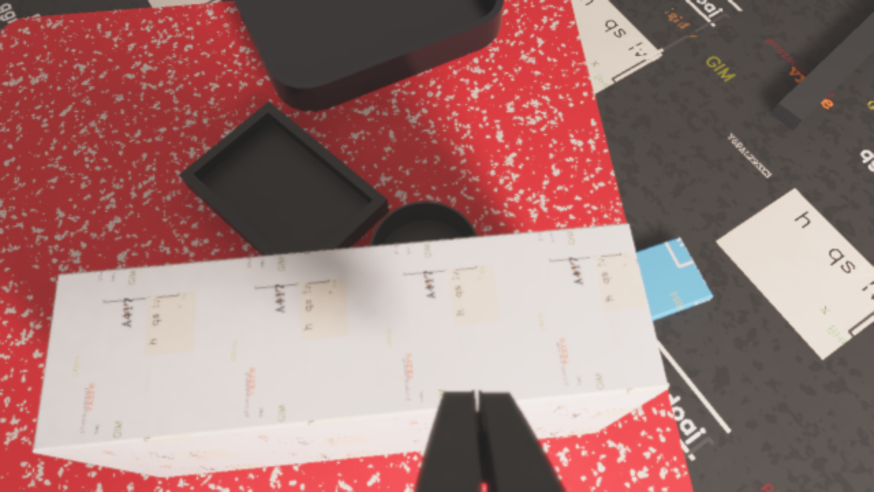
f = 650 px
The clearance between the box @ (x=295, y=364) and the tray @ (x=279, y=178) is 2.3 cm.
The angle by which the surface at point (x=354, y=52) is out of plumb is 90°.
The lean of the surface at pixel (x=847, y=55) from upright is 90°.
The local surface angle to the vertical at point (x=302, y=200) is 90°.
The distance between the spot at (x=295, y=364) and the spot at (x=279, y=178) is 16.5 cm.
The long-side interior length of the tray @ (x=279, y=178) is 8.1 cm.
